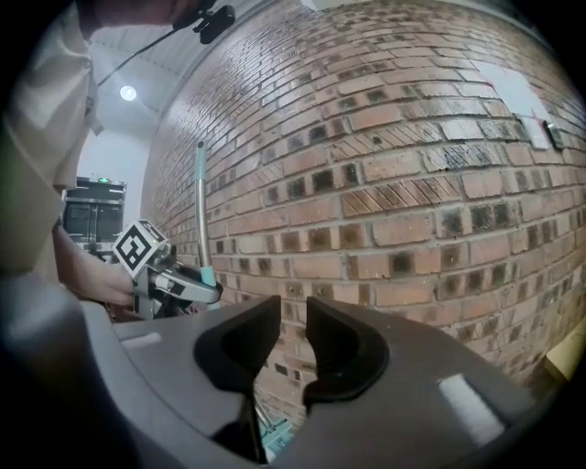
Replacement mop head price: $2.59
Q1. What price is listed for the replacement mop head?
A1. The replacement mop head is listed at $2.59.

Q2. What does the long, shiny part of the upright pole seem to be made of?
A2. Metal, by the look of it

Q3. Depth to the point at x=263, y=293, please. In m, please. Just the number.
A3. 0.367

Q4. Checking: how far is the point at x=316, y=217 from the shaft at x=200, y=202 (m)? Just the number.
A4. 0.230

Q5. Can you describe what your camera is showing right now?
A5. A dark two-jawed gripper fills the bottom of the view, facing a large wall. A long pole with teal parts leans near the wall, and on the left a person in a light top has an arm beside a device carrying a black-and-white square marker. Further back on the left there is a dark cabinet-like object and a bright round light overhead.

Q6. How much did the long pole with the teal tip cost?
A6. I can't tell what the pole cost just from looking at it.

